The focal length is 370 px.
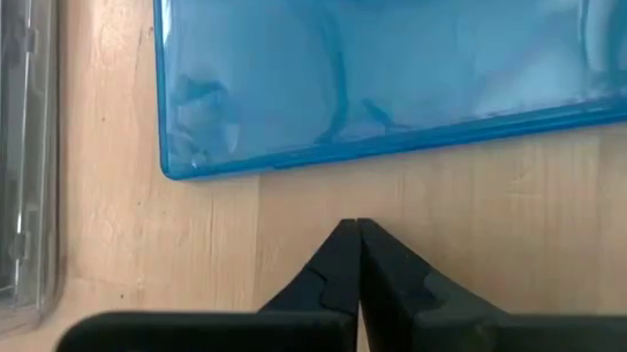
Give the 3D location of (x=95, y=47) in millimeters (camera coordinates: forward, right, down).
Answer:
(145, -85, -50)

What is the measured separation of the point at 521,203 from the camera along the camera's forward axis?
3.35 inches

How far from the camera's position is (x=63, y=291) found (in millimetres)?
142

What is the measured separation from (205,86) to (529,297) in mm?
106

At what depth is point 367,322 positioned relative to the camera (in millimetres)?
92

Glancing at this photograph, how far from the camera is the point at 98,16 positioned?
0.145 metres

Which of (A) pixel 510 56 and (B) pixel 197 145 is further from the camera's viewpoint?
(B) pixel 197 145

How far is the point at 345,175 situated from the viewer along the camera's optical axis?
0.331 feet

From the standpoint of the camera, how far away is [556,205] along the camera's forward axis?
0.083 m

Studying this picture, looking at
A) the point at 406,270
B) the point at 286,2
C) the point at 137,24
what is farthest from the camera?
the point at 137,24

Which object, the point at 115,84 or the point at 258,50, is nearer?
the point at 258,50

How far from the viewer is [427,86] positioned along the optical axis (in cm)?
9.3

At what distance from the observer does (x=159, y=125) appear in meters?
0.123

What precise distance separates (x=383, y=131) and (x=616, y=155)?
0.168 ft

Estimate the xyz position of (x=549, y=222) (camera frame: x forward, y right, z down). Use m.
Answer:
(0.083, 0.054, 0.011)

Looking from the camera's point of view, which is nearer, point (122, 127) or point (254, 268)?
point (254, 268)

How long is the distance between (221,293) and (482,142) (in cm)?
8.6

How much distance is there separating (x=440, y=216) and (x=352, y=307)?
0.041m

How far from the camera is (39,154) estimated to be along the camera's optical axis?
0.149m

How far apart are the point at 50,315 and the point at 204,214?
8.6 centimetres

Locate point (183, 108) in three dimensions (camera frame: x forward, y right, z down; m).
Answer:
(0.119, -0.041, -0.022)

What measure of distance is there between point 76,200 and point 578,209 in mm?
163

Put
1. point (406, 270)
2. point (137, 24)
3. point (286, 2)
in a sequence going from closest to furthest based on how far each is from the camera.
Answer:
point (406, 270), point (286, 2), point (137, 24)
